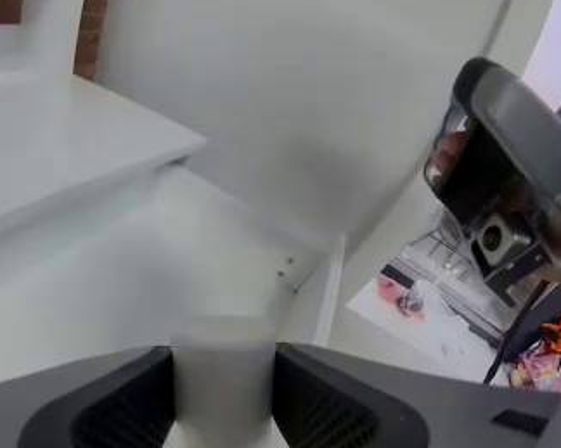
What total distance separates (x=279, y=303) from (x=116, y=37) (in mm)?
959

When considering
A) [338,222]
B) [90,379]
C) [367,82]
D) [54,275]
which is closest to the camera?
[90,379]

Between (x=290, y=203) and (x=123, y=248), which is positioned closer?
(x=123, y=248)

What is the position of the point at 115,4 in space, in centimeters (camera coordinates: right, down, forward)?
(-51.6, -74.8, 59.0)

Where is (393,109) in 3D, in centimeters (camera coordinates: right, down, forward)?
(26.5, -25.4, 56.2)

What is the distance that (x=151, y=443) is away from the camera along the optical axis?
81mm

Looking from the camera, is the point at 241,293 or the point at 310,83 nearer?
the point at 241,293

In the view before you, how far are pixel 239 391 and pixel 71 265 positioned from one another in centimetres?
25.2

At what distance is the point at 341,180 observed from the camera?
2.162ft

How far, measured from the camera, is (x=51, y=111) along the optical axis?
0.241 metres

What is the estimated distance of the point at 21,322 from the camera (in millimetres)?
163

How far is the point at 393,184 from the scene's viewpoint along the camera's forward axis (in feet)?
2.046

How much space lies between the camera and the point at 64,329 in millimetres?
187

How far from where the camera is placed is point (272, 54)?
0.577 meters

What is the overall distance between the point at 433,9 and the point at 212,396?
74.9cm

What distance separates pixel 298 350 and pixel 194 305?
212 mm

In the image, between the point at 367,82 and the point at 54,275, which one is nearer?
the point at 54,275

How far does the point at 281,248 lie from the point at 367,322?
1.914 ft

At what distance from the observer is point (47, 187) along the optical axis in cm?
14.8

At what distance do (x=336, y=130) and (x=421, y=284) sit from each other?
2.181 ft

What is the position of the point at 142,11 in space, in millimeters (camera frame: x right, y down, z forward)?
(-395, -668, 588)

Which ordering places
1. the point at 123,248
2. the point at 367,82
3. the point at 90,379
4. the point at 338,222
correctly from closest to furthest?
the point at 90,379 < the point at 123,248 < the point at 367,82 < the point at 338,222

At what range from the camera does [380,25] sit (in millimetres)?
497
